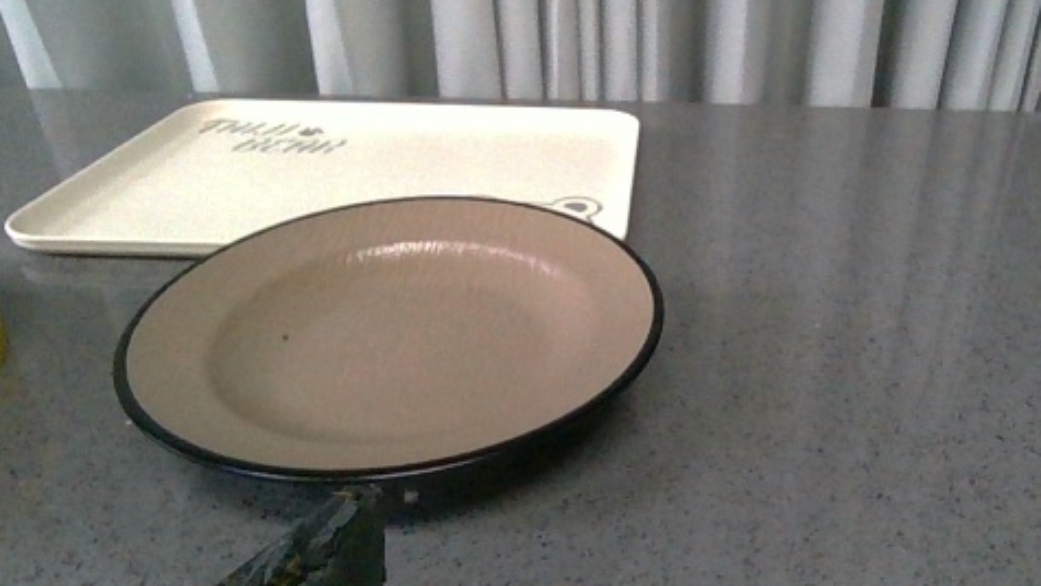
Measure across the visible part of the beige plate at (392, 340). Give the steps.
Physical span ≈ 21.8 cm
Opposite edges: (120, 393), (656, 285)
Span in the image = sqrt((656 - 120)^2 + (393 - 285)^2) = 547 px
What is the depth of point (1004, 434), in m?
0.39
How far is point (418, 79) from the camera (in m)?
0.83
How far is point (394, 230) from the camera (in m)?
0.47
